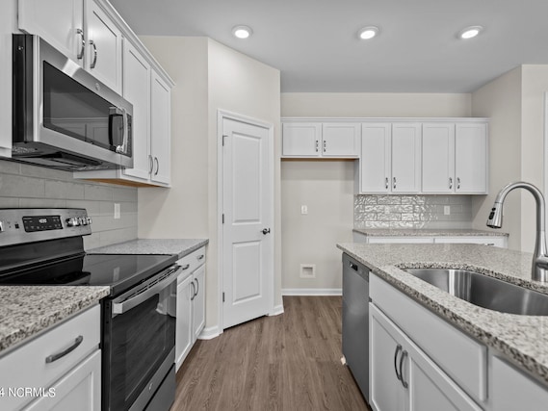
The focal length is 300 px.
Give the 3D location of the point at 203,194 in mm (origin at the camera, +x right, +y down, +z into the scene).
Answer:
(-642, -96, 2736)

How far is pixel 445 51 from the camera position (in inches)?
118

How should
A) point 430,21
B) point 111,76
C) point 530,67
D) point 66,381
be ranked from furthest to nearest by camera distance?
point 530,67 > point 430,21 > point 111,76 > point 66,381

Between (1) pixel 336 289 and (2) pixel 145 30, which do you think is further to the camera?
(1) pixel 336 289

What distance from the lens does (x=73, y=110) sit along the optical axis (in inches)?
52.7

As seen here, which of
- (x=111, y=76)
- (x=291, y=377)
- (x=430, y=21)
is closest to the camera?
(x=111, y=76)

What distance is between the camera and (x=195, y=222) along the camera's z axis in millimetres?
2733

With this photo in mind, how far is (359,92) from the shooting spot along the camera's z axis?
13.2 feet

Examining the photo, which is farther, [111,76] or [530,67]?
[530,67]

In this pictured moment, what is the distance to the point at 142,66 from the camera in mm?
2138

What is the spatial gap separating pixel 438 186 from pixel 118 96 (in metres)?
3.56

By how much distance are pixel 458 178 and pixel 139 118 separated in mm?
3627

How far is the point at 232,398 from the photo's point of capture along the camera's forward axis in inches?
72.6

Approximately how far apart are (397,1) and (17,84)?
2.46 m

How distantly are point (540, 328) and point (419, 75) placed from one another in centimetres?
355

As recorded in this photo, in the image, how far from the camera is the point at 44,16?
4.01 ft

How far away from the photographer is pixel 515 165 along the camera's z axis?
3.27m

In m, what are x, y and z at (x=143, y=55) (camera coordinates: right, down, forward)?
(-0.93, -1.07, 2.14)

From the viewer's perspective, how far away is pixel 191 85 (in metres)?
2.75

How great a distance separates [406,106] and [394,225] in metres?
1.64

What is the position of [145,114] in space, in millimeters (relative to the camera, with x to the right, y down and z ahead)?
(-943, -674, 2209)

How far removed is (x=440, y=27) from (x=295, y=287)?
323 cm

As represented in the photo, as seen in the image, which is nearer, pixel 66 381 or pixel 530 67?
pixel 66 381
